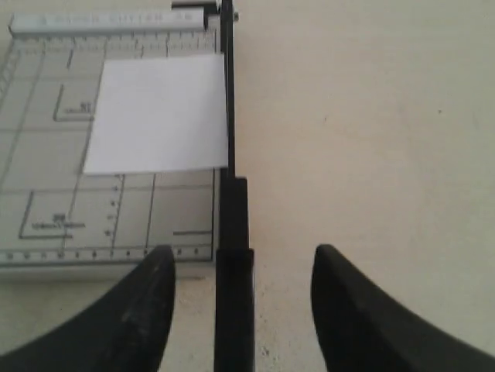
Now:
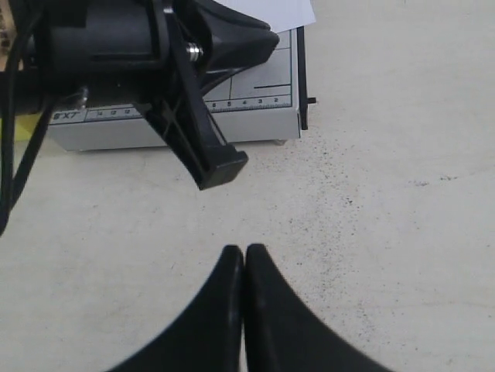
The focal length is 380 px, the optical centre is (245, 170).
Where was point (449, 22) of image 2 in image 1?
[364, 148]
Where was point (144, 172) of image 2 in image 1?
[49, 308]
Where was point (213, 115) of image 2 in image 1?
[128, 265]
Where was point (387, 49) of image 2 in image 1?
[307, 172]
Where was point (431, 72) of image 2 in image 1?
[346, 203]
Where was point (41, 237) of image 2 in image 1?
out of view
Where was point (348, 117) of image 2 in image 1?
[268, 249]
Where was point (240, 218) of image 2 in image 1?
out of view
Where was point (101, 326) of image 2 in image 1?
out of view
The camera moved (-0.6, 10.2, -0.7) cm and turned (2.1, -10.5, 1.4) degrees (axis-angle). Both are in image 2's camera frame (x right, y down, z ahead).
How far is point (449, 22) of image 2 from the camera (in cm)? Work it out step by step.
In image 1: (364, 148)
Lens distortion: small
With the camera's turn undone = (364, 148) rotated by (-2.1, 10.5, -1.4) degrees = (445, 157)
Parallax in y = 157 - 22 = 135 px
Pixels from centre = 157 - 170 = -13 px
Depth = (focal length × move down - pixels from centre × move ahead) / parallax = (380 × 10.2 - (-13) × (-0.7)) / 135 = (3876 - 9.1) / 135 = 3866.9 / 135 = 28.6 cm
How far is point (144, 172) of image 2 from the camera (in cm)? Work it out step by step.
In image 1: (49, 308)
Lens distortion: small
With the camera's turn undone = (49, 308) rotated by (-2.1, 10.5, -1.4) degrees = (132, 317)
Parallax in y = 317 - 172 = 145 px
Pixels from centre = 317 - 170 = 147 px
Depth = (focal length × move down - pixels from centre × move ahead) / parallax = (380 × 10.2 - 147 × (-0.7)) / 145 = (3876 - (-102.9)) / 145 = 3978.9 / 145 = 27.4 cm
